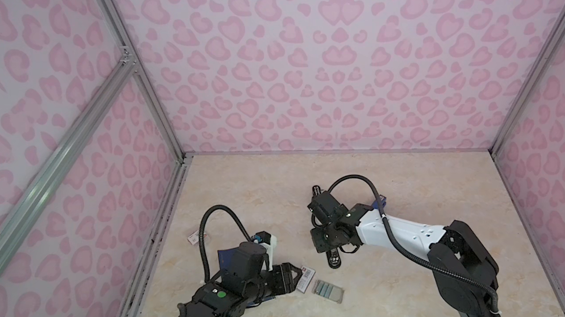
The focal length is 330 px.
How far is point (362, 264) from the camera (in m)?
0.949
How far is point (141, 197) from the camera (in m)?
1.028
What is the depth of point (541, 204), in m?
1.043
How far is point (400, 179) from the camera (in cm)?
115.6
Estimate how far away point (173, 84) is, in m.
1.035
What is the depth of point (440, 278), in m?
0.544
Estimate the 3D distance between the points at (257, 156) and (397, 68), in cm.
57.5
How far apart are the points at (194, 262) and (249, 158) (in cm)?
42.4
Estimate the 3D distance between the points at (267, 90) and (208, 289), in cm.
67.4
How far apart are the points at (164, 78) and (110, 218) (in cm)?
44.5
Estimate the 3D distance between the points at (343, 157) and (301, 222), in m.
0.317
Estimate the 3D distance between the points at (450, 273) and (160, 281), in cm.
78.5
